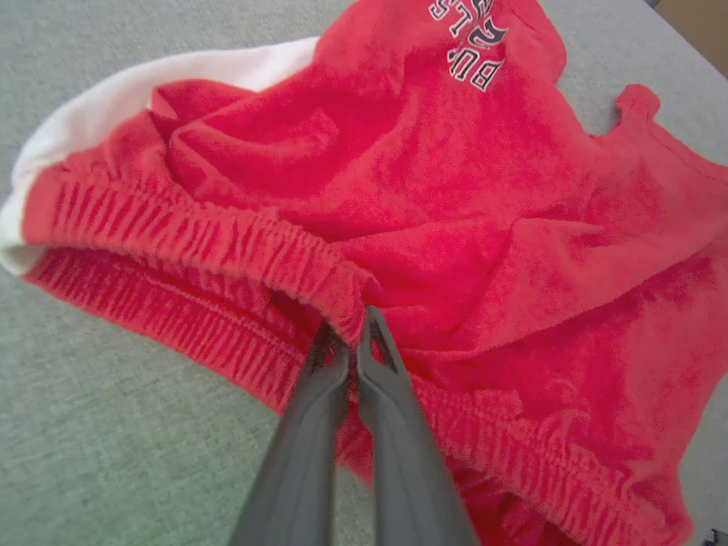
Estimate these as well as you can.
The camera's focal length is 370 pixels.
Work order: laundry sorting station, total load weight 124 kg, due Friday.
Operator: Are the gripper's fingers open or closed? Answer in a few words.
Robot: Closed, tips together
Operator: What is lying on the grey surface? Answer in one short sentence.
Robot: A red piece of clothing with a white section is lying on the grey surface.
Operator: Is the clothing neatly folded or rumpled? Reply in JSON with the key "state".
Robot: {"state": "rumpled"}
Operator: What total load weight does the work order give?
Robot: 124 kg
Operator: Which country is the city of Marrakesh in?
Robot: Morocco
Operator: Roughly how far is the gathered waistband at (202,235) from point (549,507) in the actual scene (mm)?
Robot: 130 mm
